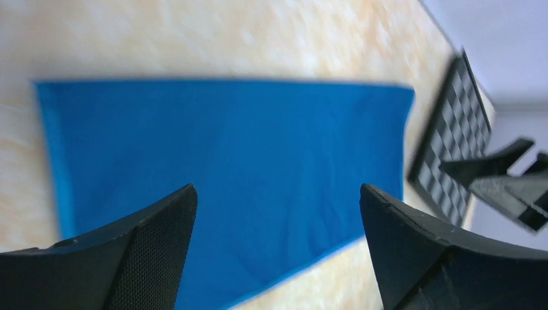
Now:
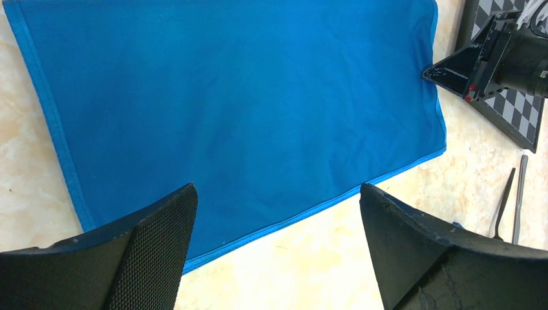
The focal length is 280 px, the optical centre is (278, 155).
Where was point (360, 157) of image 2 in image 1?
[334, 227]
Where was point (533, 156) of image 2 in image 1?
hidden
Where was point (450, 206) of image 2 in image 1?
hidden
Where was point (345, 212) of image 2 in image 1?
[313, 276]
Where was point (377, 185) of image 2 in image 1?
[342, 250]
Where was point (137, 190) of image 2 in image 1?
hidden
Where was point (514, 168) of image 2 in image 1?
hidden
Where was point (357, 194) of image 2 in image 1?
[326, 259]
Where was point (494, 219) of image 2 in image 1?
hidden
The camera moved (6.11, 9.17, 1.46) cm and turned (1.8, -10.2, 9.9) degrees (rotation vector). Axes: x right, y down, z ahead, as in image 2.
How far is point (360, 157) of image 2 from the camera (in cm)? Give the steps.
In image 1: (334, 227)
Lens distortion: small
Without the rotation = (334, 227) rotated by (-1.8, 10.2, -9.9) degrees = (402, 225)
Parallax in y = 225 - 157 = 68 px
Pixels from centre = 225 - 155 = 70 px
Depth = (focal length * move down - pixels from centre * move ahead) / parallax = (280 * 9.17 - 70 * 1.46) / 68 = (2567.6 - 102.2) / 68 = 2465.4 / 68 = 36.3 cm
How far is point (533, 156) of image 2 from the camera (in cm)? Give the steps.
In image 1: hidden, so can't triangulate
Depth ~ 61.9 cm
